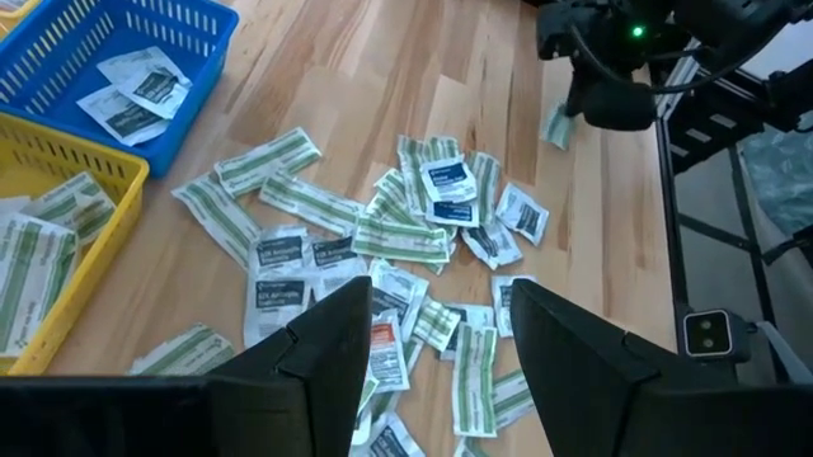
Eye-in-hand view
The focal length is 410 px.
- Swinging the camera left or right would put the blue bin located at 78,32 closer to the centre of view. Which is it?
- Left.
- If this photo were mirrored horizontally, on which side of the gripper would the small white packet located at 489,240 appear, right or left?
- Left.
